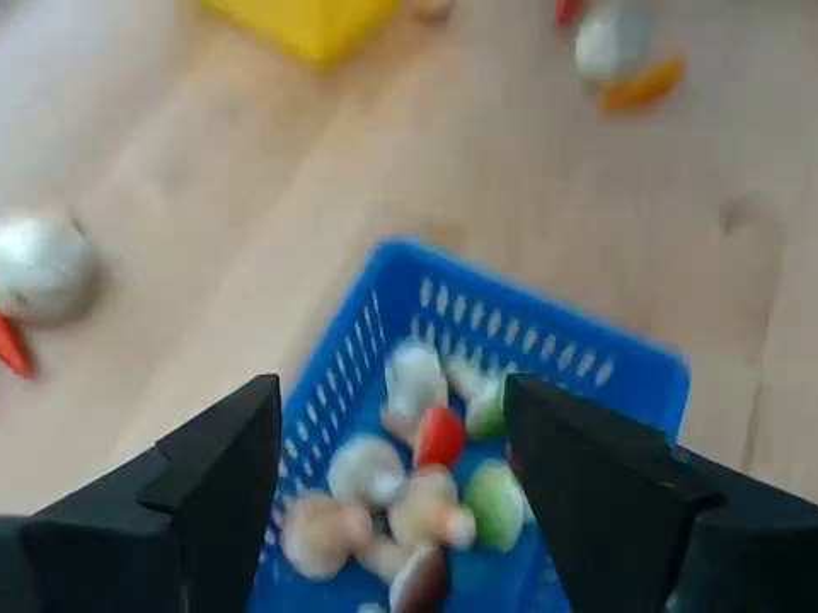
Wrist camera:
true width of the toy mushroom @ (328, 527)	2.8 cm
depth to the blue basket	21.3 cm
